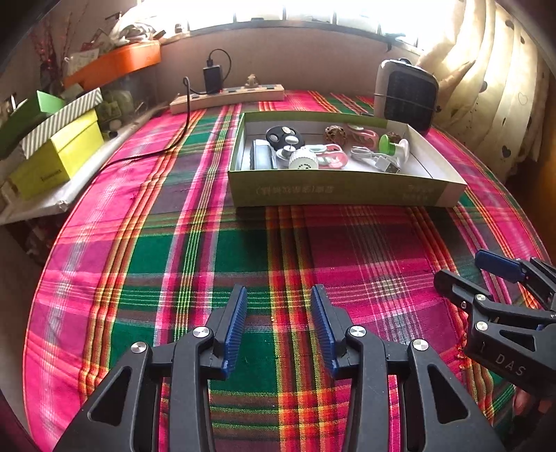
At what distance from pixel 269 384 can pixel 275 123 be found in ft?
0.898

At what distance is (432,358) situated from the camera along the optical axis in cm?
5.3

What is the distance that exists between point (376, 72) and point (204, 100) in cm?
49.3

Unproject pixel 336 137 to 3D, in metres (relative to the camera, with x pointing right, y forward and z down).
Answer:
(0.067, 0.222, -0.114)

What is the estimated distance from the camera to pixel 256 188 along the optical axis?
0.160m

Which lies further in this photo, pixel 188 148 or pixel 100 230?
pixel 188 148

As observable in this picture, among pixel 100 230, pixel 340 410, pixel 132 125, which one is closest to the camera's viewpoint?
pixel 340 410

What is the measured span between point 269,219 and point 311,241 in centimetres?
3.8

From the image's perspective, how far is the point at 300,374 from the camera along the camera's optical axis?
0.098 m

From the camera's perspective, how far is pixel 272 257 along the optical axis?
0.479 ft

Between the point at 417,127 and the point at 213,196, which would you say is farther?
the point at 417,127

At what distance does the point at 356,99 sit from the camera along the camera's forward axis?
17.53 inches

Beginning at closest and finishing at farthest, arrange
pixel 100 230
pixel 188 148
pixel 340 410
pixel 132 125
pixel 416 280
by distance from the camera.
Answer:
pixel 340 410, pixel 416 280, pixel 100 230, pixel 188 148, pixel 132 125

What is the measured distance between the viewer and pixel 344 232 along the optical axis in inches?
6.30

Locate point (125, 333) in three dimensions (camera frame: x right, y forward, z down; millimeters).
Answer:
(-102, 105, 65)

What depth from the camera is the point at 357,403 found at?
44mm

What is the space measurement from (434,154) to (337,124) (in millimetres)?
136

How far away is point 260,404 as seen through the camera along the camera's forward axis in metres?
0.087

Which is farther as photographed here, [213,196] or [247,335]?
[213,196]

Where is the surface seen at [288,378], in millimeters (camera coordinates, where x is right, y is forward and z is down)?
(5, 96, 76)

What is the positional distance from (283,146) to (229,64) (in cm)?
47.3

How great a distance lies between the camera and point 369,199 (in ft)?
0.557

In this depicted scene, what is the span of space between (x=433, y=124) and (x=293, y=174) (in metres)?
0.542
